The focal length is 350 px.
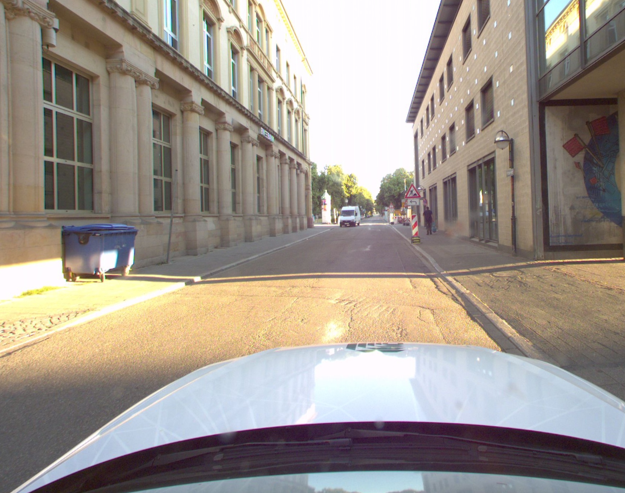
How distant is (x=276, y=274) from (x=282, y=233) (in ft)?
55.3

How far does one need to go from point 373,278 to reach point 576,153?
6297 millimetres

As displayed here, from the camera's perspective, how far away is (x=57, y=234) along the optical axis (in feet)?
28.4

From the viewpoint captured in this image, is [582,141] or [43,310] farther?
[582,141]

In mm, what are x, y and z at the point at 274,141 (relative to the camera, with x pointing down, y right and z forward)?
(-7193, -2598, 24337)

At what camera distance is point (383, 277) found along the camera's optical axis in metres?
8.37

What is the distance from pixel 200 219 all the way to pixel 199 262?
2.73m

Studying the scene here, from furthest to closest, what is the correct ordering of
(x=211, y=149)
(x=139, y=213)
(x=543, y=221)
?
(x=211, y=149), (x=139, y=213), (x=543, y=221)

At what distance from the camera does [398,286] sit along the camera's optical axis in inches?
287

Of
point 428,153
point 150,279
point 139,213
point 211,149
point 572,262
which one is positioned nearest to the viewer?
point 572,262

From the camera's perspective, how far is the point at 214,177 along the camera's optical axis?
677 inches

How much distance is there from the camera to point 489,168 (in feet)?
40.6

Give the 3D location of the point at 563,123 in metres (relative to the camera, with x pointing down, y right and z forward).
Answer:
(-3.18, 6.60, 8.00)

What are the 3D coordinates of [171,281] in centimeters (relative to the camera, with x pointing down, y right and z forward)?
(80, -338, 941)

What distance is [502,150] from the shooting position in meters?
10.2

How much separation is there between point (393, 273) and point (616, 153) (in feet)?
22.0

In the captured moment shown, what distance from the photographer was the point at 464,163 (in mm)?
15017

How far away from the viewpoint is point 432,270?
30.4ft

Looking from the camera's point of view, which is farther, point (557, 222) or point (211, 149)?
point (211, 149)

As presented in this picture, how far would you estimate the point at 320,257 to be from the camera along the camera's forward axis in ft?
41.6

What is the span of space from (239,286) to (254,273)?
170 centimetres

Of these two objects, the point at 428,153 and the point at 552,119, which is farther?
the point at 428,153

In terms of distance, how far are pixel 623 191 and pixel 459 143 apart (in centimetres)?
908
